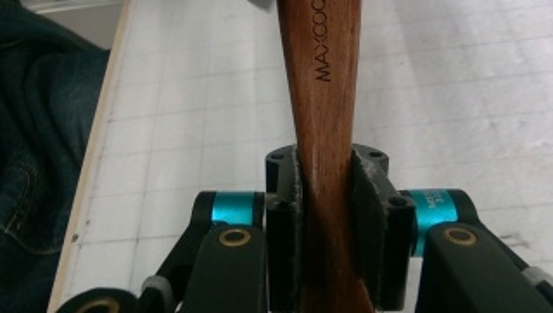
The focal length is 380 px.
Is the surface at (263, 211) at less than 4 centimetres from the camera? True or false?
False

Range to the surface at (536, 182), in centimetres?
Roughly 13.4 centimetres.

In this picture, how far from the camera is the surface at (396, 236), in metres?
Roughly 0.071 metres.

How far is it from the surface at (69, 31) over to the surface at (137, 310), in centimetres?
They're about 41.6 centimetres apart.

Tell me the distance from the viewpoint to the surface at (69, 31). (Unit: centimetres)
Roughly 39.2 centimetres.

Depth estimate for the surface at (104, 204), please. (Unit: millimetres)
It's about 157 millimetres away.

